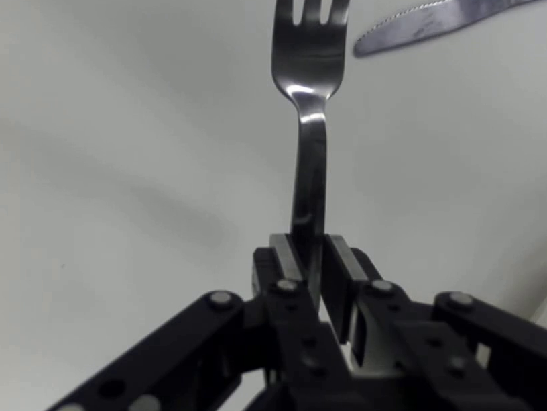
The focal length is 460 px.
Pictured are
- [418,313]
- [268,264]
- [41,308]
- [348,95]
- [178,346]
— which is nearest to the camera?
[178,346]

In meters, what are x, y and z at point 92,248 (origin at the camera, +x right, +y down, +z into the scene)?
(-0.092, 0.022, 0.223)

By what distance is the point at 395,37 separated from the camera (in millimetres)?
257

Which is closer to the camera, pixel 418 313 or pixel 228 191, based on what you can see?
pixel 418 313

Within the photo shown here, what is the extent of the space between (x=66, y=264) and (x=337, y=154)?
0.501 ft

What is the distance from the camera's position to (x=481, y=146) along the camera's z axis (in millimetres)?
273

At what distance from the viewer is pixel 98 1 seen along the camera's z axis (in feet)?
0.714

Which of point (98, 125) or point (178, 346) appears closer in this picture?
point (178, 346)

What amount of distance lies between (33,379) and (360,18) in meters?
0.253

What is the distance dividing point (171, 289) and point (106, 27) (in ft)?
0.445

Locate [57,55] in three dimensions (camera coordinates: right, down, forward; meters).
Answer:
(-0.105, -0.073, 0.214)

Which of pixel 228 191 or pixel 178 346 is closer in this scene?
pixel 178 346

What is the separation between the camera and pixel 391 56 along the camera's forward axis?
0.844 ft

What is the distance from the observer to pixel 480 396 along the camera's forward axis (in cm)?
8.3

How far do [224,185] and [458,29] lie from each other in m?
0.154

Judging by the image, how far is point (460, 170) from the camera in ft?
0.888

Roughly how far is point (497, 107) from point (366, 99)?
7.7 centimetres

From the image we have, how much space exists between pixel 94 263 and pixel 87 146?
0.059m

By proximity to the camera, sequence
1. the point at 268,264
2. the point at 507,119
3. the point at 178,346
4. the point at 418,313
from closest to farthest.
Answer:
the point at 178,346 < the point at 418,313 < the point at 268,264 < the point at 507,119

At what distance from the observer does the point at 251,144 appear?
0.790 feet

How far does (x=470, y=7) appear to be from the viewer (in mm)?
267

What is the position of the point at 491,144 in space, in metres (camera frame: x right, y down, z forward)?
(0.120, -0.034, 0.275)

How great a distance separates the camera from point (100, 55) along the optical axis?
21.9 centimetres
